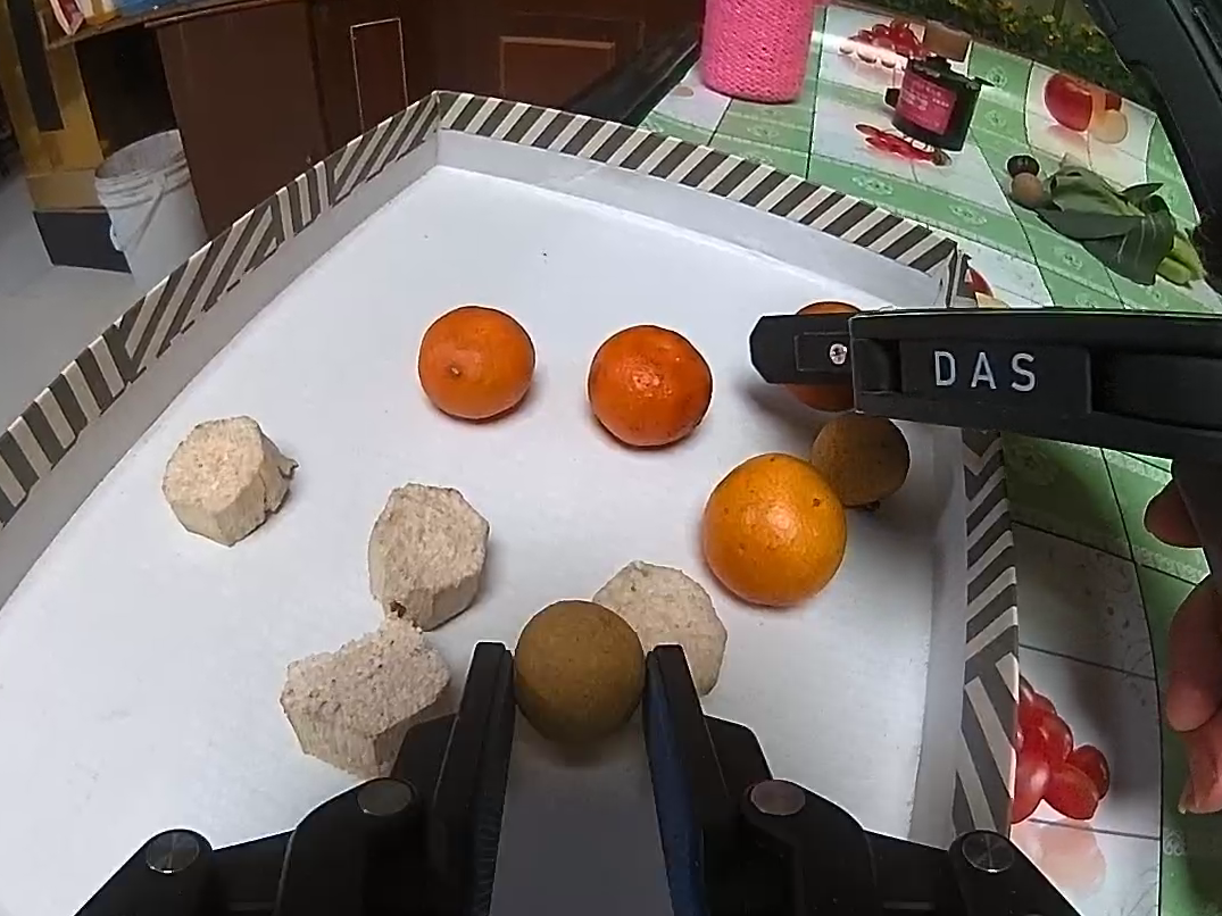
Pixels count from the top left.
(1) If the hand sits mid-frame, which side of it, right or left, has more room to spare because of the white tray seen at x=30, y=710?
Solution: right
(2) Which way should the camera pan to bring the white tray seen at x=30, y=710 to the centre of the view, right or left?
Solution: left
